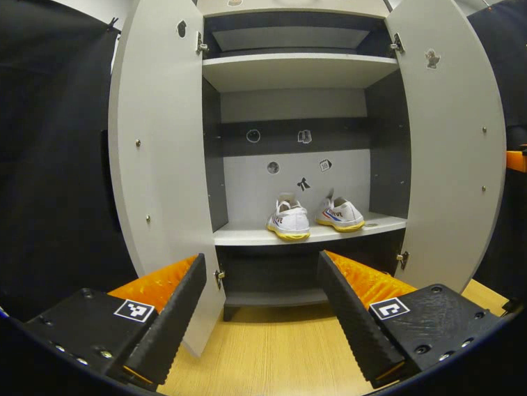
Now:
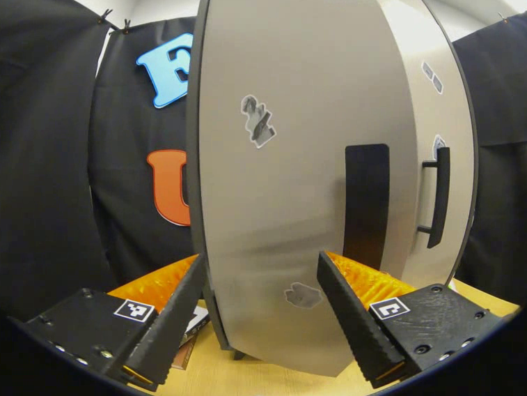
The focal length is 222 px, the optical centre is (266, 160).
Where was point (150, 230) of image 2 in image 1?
hidden
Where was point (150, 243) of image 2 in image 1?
hidden
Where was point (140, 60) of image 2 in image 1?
hidden
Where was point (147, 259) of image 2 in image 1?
hidden
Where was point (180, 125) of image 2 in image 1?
hidden
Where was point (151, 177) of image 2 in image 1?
hidden
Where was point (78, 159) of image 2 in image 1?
[99, 149]
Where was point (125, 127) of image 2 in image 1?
hidden
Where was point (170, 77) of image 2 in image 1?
hidden
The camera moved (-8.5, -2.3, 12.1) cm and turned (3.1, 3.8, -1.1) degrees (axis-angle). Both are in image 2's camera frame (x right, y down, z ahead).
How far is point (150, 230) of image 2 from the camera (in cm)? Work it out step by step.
Same point in image 1: hidden, so can't triangulate
Depth: about 71.9 cm
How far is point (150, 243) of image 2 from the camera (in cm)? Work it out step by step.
Same point in image 1: hidden, so can't triangulate
Depth: about 71.6 cm
